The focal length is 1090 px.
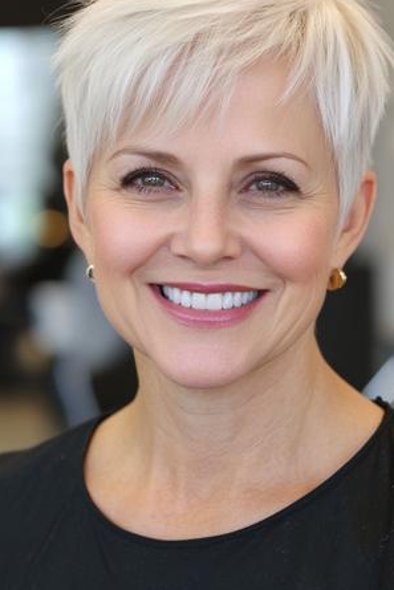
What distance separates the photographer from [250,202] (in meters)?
1.19

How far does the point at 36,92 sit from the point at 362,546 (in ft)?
15.8

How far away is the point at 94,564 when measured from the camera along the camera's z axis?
4.38 feet

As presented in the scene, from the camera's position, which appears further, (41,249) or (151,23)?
(41,249)

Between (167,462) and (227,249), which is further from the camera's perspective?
(167,462)

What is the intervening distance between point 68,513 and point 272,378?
33 cm

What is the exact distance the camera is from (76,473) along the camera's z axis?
1445mm

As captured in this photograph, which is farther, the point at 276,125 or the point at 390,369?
the point at 390,369

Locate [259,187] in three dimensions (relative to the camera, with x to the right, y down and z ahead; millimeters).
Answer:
(68, -117, 1192)

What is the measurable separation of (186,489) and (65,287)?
150 inches

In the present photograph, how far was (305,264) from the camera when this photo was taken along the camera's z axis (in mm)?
1194

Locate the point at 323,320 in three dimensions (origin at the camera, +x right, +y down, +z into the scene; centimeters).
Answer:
(35, 7, 305)

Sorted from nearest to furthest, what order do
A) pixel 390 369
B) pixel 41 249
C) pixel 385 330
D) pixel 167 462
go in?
1. pixel 167 462
2. pixel 390 369
3. pixel 385 330
4. pixel 41 249

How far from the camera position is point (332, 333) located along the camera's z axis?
3103 mm

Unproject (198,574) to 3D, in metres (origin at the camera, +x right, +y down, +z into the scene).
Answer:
(0.00, 0.32, 1.26)

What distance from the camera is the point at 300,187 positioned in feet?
3.94

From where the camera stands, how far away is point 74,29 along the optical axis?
127cm

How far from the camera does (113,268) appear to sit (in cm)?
124

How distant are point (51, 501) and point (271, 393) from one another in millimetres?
344

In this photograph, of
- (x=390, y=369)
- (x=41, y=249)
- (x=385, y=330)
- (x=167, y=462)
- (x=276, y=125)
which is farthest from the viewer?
(x=41, y=249)

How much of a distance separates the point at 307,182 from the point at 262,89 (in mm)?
114

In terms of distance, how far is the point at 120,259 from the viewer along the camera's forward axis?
123cm

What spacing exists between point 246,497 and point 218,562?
0.29ft
